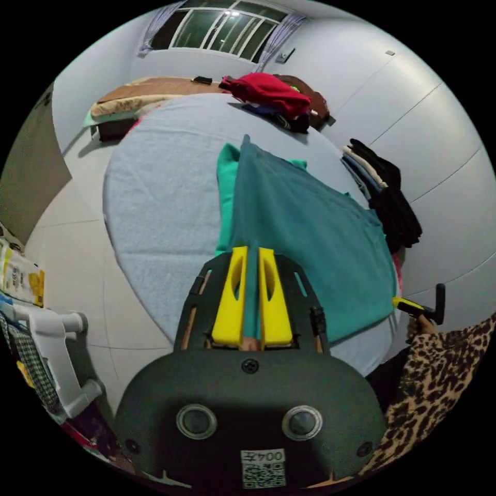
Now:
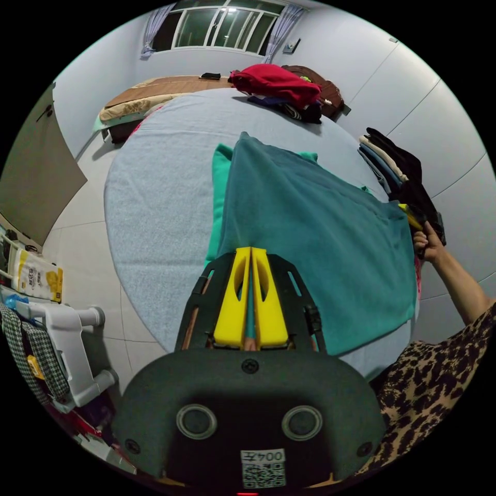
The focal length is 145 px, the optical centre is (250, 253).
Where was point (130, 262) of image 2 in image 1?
[136, 252]
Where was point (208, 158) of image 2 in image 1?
[210, 158]
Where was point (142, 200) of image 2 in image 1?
[147, 191]
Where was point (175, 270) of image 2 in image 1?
[185, 260]
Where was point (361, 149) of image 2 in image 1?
[344, 158]
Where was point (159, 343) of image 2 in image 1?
[168, 338]
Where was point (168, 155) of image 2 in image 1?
[172, 151]
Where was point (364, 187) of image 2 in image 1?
[347, 193]
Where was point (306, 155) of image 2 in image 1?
[297, 163]
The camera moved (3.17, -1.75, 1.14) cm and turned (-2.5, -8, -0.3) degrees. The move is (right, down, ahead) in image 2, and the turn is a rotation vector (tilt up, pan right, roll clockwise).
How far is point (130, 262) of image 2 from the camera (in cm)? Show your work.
Same point in image 1: (136, 252)
Lens distortion: too large to triangulate
Depth by eye ≈ 12.8 cm
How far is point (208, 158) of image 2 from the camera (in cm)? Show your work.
Same point in image 1: (210, 158)
Lens distortion: too large to triangulate
Depth by eye ≈ 20.1 cm
